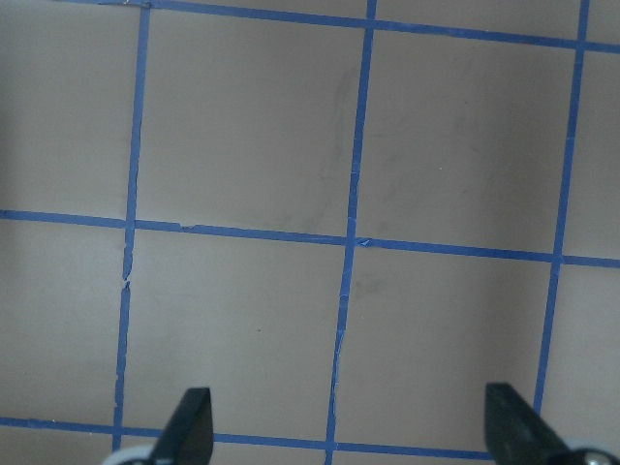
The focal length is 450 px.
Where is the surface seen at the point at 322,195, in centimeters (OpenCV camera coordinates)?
(1.2, -4.3, 49.9)

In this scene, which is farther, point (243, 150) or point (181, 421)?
point (243, 150)

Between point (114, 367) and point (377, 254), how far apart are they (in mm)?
322

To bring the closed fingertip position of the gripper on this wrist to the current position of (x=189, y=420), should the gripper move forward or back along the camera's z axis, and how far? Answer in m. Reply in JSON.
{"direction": "back", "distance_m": 0.037}

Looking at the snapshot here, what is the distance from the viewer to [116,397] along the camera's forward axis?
0.51 m

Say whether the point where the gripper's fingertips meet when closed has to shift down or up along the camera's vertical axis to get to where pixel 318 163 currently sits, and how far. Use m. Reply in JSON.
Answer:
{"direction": "up", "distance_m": 0.136}

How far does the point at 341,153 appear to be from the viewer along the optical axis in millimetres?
497

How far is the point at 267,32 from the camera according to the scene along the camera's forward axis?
485 mm

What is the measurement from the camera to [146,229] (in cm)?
49.6

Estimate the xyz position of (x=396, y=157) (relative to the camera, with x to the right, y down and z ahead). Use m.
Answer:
(0.095, -0.085, 0.498)

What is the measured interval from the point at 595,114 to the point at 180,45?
463mm

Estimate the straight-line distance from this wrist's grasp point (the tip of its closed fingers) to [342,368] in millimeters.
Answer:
367

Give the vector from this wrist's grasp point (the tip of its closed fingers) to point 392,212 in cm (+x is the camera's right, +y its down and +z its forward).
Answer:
(7.9, -8.2, 34.2)

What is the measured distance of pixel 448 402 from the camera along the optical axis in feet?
1.71

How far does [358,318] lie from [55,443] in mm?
374

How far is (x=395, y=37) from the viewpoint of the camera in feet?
1.60

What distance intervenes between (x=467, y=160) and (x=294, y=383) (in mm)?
318

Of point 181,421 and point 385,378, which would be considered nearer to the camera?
point 181,421

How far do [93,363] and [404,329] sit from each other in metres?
0.35

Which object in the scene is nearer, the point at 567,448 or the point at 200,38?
the point at 567,448

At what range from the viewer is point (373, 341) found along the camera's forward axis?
512mm

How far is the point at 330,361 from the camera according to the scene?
51.3 cm

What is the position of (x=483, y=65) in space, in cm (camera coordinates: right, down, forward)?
(18.9, -18.6, 49.3)

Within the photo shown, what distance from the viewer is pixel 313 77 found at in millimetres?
490

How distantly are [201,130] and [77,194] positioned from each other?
15.3 cm
